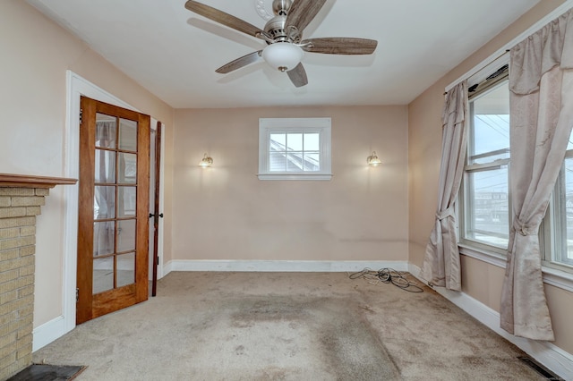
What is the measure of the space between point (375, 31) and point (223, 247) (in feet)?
11.2

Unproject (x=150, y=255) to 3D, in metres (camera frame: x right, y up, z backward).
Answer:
(-1.92, -0.92, -3.46)

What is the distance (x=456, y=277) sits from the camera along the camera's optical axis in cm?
256

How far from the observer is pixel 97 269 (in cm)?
238

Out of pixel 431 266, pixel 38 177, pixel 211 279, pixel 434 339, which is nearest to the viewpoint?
pixel 38 177

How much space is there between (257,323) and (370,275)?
78.8 inches

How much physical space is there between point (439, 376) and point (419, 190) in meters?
2.40

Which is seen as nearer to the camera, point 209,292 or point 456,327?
point 456,327

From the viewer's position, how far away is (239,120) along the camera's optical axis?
156 inches

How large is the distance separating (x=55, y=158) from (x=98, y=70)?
1.03 meters

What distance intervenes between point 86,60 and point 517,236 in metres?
3.98

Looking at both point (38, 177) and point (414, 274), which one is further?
point (414, 274)

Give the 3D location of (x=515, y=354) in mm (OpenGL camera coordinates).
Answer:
(1746, -1254, -1870)

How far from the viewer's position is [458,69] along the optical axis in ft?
8.77

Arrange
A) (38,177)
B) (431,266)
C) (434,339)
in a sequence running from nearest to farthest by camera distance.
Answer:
1. (38,177)
2. (434,339)
3. (431,266)

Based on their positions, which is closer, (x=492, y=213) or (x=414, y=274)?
(x=492, y=213)

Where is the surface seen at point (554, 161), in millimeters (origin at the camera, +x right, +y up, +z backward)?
(1780, 193, -1627)

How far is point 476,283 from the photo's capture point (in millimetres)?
2426

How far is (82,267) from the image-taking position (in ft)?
7.36

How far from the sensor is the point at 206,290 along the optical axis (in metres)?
3.11

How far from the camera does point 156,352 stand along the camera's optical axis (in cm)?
189

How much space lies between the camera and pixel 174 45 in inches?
91.4

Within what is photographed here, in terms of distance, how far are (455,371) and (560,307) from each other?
82cm
